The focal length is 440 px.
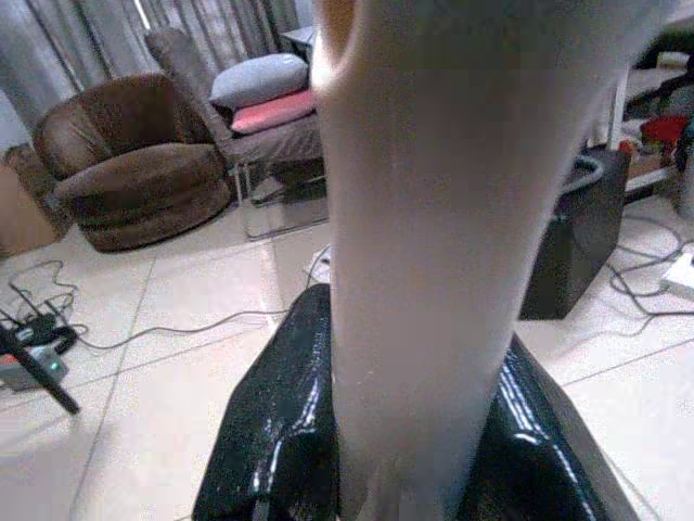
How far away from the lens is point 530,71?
4.2 cm

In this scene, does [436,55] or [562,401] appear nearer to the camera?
[436,55]

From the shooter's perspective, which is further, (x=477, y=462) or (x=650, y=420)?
(x=650, y=420)

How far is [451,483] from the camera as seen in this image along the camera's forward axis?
0.195ft

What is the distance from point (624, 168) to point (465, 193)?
1205mm

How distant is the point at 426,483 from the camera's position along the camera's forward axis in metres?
0.06

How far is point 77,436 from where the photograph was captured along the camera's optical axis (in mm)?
1057

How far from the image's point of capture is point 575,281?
3.303 ft

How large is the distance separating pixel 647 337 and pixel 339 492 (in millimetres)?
1101

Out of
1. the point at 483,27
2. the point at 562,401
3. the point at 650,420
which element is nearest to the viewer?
the point at 483,27

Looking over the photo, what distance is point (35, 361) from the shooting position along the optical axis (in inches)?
41.05

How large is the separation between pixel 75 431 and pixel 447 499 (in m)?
1.27

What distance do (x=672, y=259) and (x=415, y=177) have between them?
1.33 meters

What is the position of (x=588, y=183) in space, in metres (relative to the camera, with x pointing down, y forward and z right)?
(-0.170, 0.947, 0.515)

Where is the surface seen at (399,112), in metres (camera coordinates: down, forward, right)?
(-0.015, 0.045, 0.005)

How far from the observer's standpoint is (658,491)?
28.59 inches

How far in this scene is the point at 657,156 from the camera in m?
1.27
